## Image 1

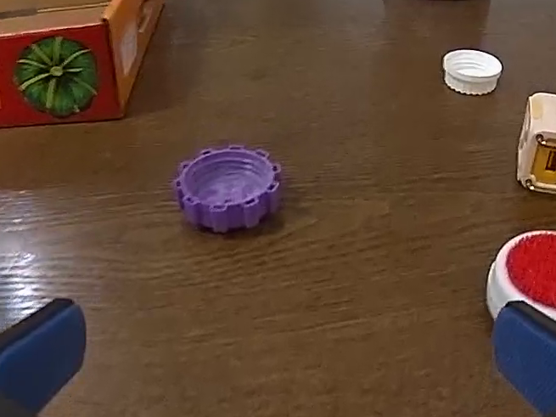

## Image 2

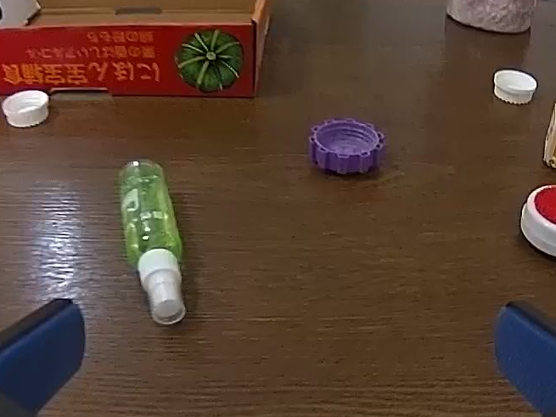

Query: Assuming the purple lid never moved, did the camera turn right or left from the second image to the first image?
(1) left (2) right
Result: 2
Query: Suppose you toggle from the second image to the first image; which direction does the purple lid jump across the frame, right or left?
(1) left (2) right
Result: 1
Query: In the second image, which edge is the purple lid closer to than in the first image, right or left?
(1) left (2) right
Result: 2
